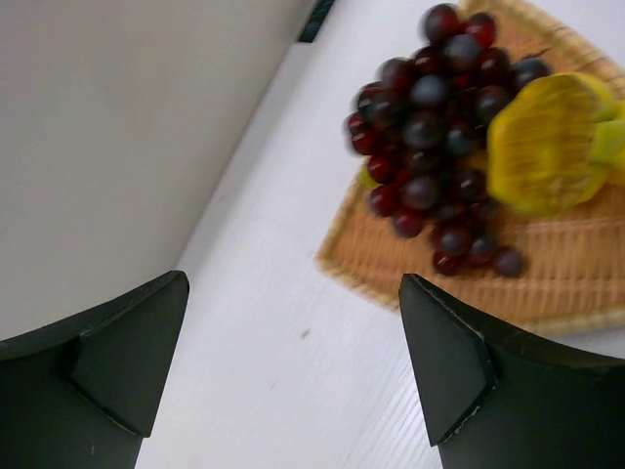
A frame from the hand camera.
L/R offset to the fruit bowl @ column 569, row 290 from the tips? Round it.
15 cm to the right
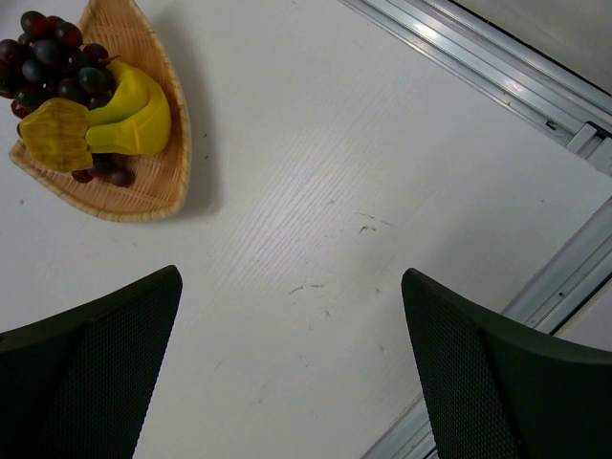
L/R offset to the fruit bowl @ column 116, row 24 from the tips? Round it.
18 cm to the left
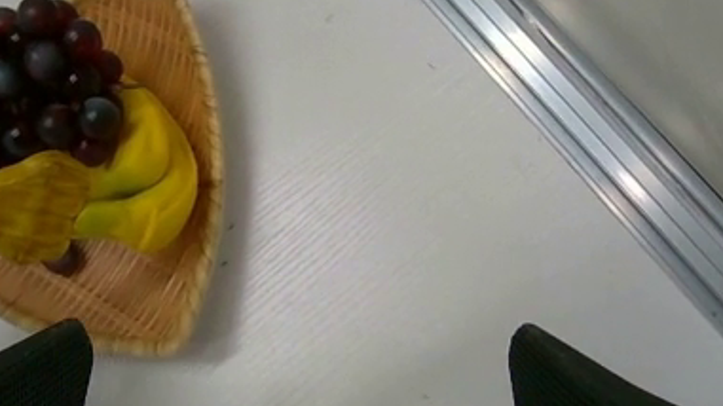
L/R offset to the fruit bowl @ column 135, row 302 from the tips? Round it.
10 cm to the left
